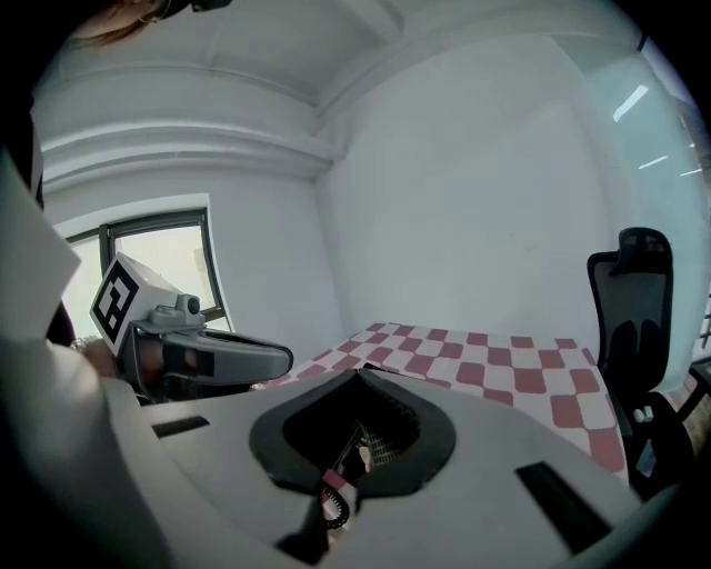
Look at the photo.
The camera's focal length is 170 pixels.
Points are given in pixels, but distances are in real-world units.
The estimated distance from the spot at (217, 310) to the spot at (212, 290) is 172 millimetres.
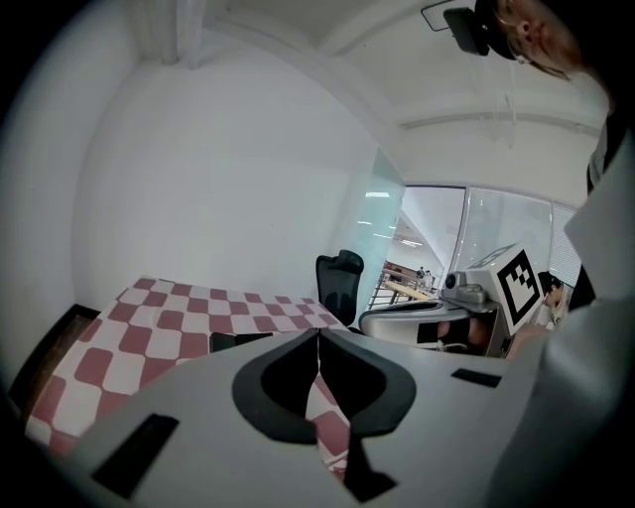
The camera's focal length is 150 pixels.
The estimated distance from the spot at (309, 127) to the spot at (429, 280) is 4296 millimetres.
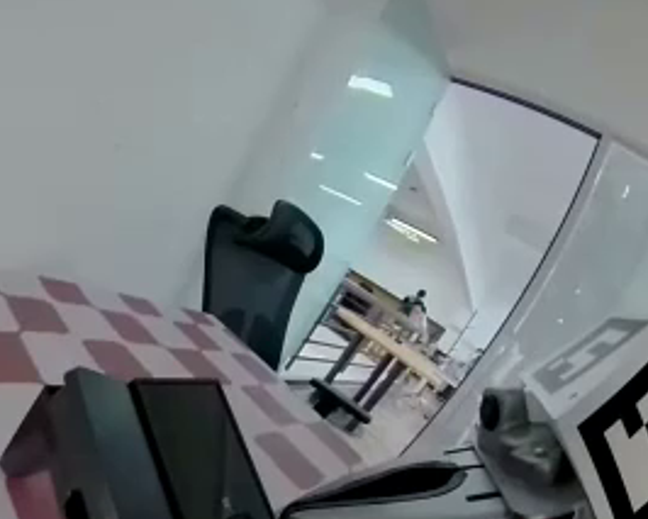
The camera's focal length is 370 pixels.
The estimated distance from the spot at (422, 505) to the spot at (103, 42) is 1140 millimetres.
